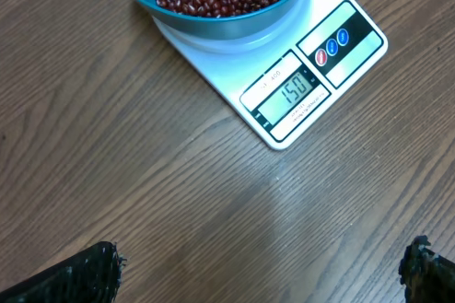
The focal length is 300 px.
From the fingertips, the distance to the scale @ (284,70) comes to 8 in.
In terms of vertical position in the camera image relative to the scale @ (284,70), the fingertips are further down.
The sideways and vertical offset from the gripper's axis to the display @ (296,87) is 1 in right and 0 in up.
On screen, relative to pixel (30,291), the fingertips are higher.
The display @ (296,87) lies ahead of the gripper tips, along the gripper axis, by 8 in.
